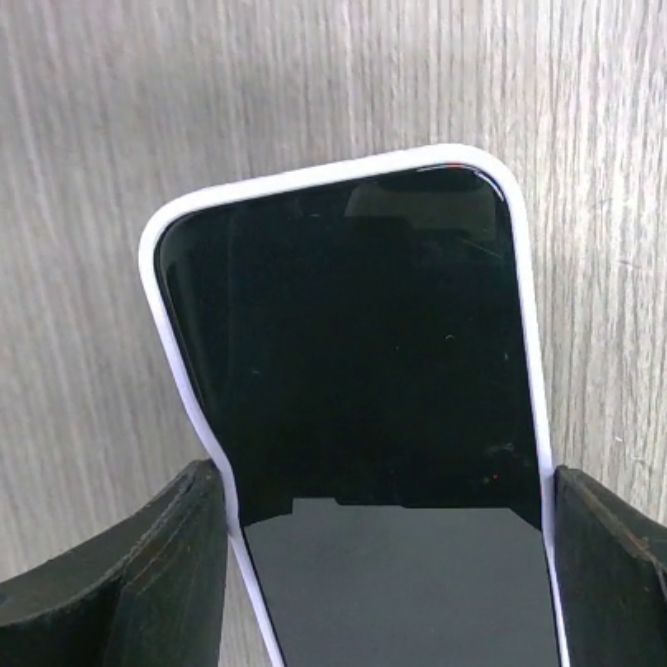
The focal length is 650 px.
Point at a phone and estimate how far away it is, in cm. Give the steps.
Position in the image: (342, 306)
Endpoints: (224, 485), (547, 431)
Apparent size = sqrt((547 - 224)^2 + (485 - 431)^2) = 327 px
Actual size ≈ 6.7 cm
Depth = focal length * actual size / apparent size = 650 * 6.7 / 327 = 13.3 cm
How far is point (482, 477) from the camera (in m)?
0.141
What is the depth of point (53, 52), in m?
0.157
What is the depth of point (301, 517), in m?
0.144
